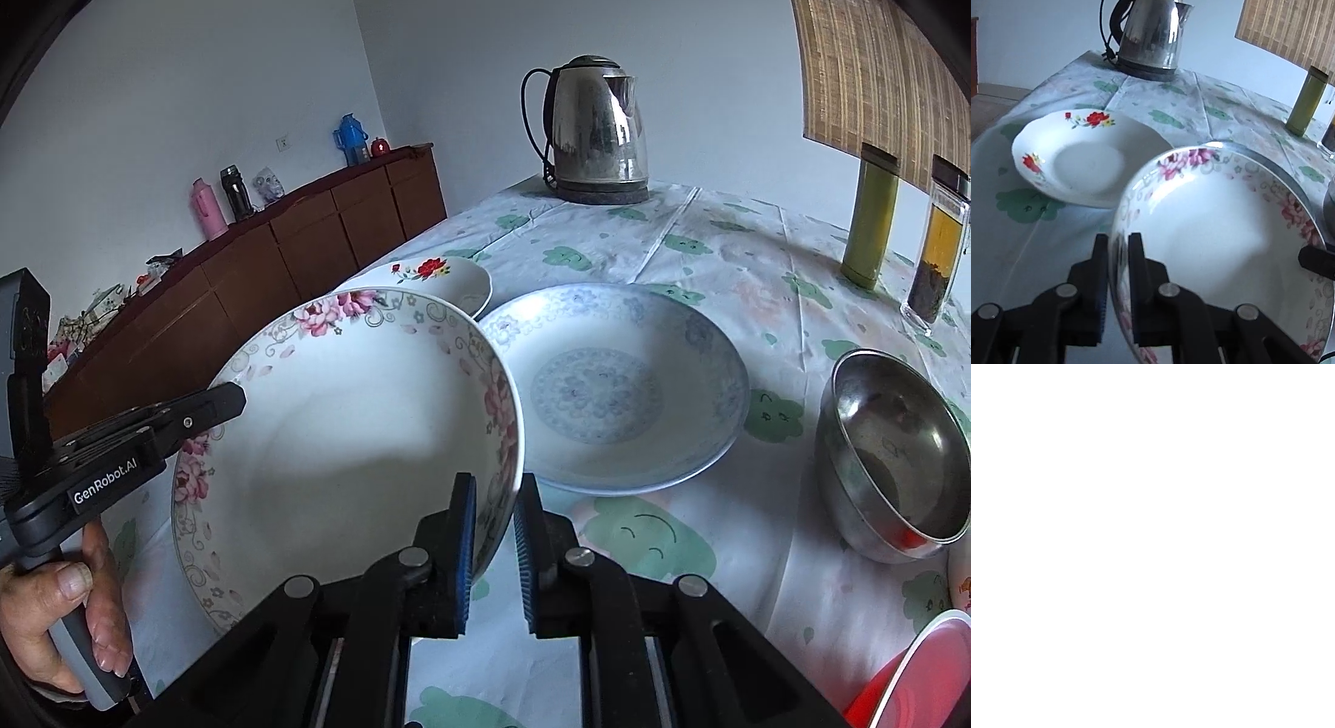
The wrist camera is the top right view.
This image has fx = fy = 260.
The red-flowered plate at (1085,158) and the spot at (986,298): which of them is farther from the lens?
Between the red-flowered plate at (1085,158) and the spot at (986,298), the more distant from the lens is the red-flowered plate at (1085,158).
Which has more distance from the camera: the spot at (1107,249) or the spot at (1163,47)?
Ranking the spot at (1163,47) and the spot at (1107,249) by depth, the farther comes out as the spot at (1163,47).
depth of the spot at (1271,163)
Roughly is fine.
From the lens, the spot at (1271,163) is about 34 centimetres away.
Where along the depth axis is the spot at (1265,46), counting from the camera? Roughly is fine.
Along the camera's viewing axis, the spot at (1265,46) is 161 centimetres out.
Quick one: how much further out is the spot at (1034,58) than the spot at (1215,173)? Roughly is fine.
The spot at (1034,58) is more remote from the camera than the spot at (1215,173) by 157 centimetres.
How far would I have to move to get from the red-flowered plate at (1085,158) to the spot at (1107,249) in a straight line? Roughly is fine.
The spot at (1107,249) lies at a distance from the red-flowered plate at (1085,158) of about 19 centimetres.
